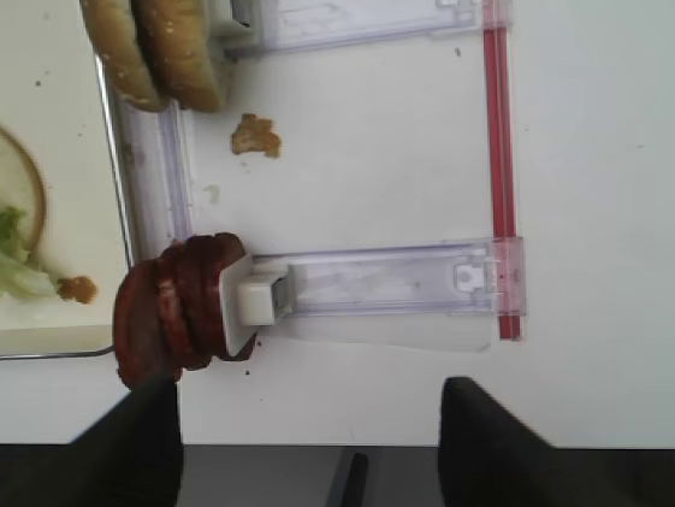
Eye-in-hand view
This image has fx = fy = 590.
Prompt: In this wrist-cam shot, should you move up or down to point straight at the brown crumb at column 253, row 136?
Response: Up, in the camera frame.

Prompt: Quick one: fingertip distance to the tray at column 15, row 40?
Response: 28.5 cm away.

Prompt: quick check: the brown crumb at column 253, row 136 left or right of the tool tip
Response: That's left.

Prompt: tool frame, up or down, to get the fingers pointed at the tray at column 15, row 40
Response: The gripper should go up.

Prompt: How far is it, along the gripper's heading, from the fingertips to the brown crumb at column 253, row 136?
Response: Roughly 20.1 cm ahead of the tips.

